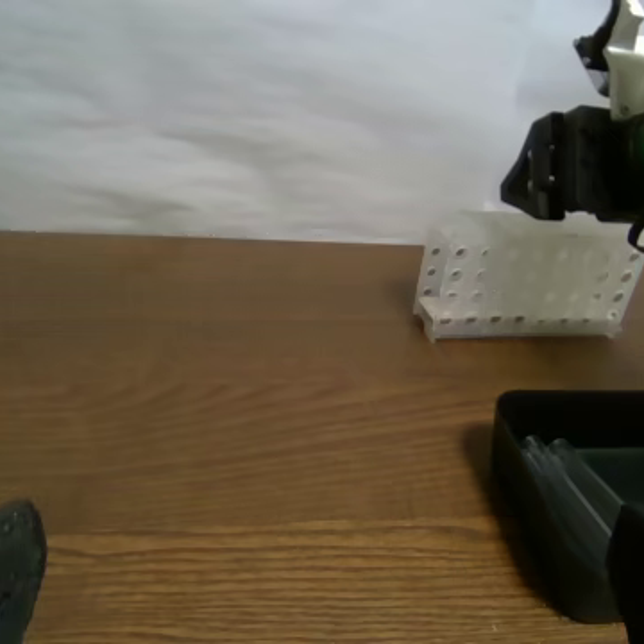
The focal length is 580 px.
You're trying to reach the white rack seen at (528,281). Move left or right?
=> right
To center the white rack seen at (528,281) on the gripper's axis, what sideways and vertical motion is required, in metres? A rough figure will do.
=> right: 0.16, then down: 0.10
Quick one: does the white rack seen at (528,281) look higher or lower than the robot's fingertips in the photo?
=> higher
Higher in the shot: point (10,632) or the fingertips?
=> the fingertips
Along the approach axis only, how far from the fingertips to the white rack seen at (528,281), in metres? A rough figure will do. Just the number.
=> 0.37
